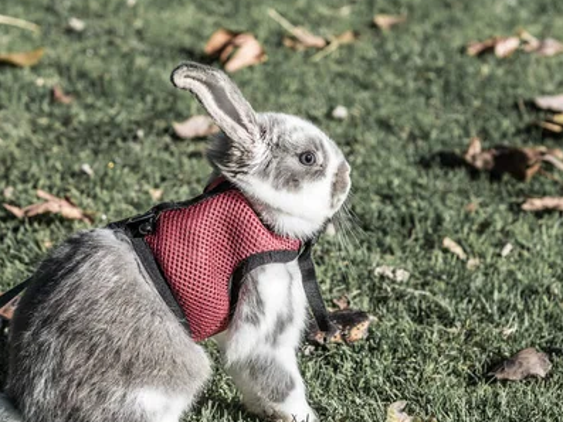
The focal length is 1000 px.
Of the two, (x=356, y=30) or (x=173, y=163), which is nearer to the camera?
(x=173, y=163)

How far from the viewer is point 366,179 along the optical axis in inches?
205

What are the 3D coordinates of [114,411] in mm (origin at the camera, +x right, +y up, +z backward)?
(-513, -615, -3086)

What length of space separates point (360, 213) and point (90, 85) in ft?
6.72

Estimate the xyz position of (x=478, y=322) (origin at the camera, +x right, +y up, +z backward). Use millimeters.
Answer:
(804, -454, -4064)

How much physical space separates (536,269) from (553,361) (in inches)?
27.1

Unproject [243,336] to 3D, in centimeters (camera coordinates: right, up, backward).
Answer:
(-12, -40, -322)

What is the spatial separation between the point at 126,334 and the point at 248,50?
11.2 feet

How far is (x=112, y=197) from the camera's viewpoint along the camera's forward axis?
4901 millimetres

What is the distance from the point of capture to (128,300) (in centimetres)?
312

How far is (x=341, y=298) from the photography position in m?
4.23

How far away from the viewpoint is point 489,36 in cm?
687

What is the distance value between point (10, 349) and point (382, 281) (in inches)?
68.0

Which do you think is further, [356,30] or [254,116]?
[356,30]

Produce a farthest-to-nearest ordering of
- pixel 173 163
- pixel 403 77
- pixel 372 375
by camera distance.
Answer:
pixel 403 77 > pixel 173 163 > pixel 372 375

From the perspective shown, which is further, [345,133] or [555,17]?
[555,17]

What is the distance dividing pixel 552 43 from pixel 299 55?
68.2 inches

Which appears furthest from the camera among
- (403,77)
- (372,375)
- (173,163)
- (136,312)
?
(403,77)

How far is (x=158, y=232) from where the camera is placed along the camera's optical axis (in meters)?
3.22

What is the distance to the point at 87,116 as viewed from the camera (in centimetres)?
566

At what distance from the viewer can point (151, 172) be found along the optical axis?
514 centimetres

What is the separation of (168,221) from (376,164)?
2.31 m

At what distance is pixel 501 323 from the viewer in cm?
405
